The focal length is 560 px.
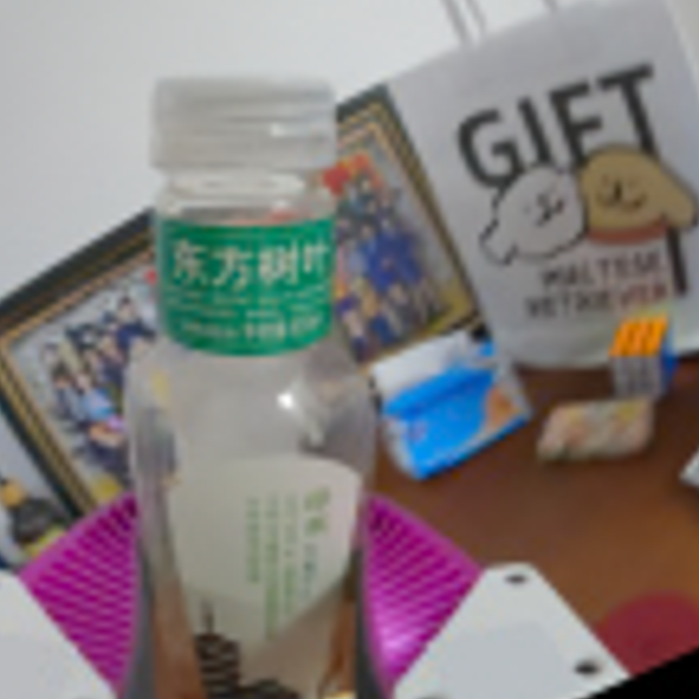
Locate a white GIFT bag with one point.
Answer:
(566,171)

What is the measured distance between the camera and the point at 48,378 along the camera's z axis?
1.974 ft

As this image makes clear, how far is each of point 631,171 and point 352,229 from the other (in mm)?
341

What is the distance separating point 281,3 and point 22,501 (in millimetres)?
699

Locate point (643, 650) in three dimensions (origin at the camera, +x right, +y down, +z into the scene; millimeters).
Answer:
(197, 197, 280)

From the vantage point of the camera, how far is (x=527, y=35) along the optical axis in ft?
1.333

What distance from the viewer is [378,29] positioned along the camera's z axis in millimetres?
685

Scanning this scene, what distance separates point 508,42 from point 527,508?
15.50 inches

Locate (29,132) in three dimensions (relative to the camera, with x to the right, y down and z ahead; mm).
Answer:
(-385, -260, 572)

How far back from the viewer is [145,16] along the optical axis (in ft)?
1.911

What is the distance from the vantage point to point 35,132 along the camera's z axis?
22.62 inches

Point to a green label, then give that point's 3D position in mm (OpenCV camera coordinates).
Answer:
(249, 275), at (-16, -12, 90)

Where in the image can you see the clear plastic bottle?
(255, 430)

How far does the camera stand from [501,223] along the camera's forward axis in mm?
539

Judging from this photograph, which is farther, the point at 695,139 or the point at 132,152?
the point at 132,152

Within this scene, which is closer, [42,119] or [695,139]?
[695,139]

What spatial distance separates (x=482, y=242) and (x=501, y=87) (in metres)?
0.165

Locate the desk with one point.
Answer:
[592, 592]

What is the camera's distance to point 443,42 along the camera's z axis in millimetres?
721

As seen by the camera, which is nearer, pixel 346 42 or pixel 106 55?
pixel 106 55

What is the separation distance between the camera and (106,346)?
2.015ft
